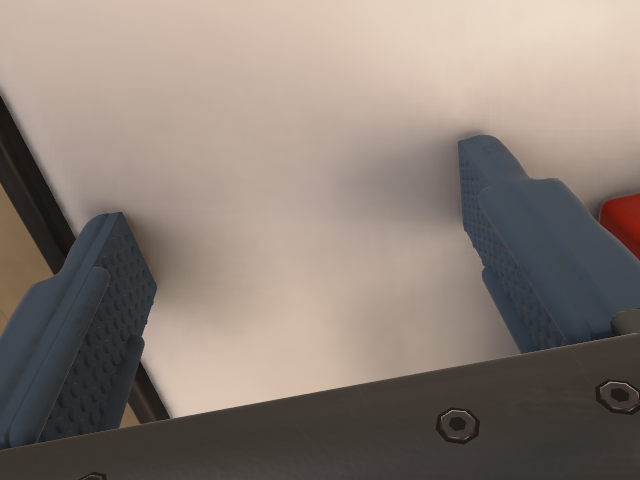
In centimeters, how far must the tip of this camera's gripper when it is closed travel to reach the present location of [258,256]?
1.8

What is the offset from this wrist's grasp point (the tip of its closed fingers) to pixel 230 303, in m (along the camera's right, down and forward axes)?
(-0.022, 0.026, 0.016)

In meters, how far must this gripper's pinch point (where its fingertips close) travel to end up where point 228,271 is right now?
0.028

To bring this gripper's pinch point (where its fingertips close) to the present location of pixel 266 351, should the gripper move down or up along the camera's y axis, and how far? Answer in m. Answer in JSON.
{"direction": "down", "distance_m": 0.044}

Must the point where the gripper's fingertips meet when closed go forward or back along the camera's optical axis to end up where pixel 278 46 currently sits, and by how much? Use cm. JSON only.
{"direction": "back", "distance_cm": 2.5}

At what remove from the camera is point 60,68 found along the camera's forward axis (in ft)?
0.418

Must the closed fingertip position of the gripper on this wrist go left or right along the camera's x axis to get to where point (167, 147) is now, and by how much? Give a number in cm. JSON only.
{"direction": "left", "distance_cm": 3.3}

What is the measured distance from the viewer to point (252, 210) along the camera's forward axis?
0.152 m

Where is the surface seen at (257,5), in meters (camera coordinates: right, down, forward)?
(-0.014, -0.054, 0.123)

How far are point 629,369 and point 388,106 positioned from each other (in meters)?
0.093

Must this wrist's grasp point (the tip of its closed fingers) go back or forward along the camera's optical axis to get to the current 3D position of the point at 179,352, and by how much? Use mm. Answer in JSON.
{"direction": "forward", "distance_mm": 26}

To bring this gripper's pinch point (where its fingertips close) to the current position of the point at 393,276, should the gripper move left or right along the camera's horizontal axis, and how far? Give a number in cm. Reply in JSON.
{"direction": "right", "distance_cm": 3.0}

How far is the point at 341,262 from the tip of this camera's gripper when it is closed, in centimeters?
2.1

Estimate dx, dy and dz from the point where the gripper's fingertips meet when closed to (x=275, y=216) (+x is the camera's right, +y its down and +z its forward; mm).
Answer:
(-6, -1, 0)

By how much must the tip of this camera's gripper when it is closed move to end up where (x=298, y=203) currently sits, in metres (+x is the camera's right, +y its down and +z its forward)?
(0.000, -0.004, -0.002)

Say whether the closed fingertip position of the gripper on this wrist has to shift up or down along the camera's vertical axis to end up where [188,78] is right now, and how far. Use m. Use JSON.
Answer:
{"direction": "up", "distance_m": 0.033}

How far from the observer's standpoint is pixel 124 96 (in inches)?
5.20

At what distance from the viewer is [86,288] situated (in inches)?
4.69

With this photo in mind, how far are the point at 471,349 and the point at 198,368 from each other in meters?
0.095

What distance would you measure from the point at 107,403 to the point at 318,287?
0.234 ft
